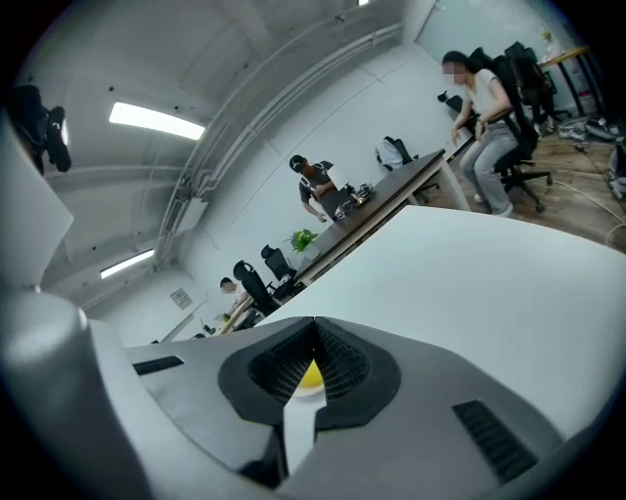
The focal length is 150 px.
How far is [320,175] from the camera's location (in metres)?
1.500

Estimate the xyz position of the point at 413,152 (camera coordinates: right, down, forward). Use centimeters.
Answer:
(186.5, -170.0, 216.8)

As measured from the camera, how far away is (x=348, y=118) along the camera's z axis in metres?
2.184

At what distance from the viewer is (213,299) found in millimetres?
4218

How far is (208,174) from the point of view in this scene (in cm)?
241.4

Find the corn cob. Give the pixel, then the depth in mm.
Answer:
[311,375], 195 mm

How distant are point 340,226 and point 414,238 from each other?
805mm

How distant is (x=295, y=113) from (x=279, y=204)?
1.859 metres

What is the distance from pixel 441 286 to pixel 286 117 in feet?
11.155

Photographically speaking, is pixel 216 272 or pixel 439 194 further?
pixel 216 272

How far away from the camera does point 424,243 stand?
0.278 metres

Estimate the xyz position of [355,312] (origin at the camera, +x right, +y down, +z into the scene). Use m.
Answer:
(0.090, 0.142, 0.286)

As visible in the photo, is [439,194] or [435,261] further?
[439,194]

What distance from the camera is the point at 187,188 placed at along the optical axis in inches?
97.55

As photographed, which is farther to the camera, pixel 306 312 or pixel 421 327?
pixel 306 312

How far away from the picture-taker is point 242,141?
7.122ft

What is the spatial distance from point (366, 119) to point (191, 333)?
643.9cm

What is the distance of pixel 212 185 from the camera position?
260.7 centimetres
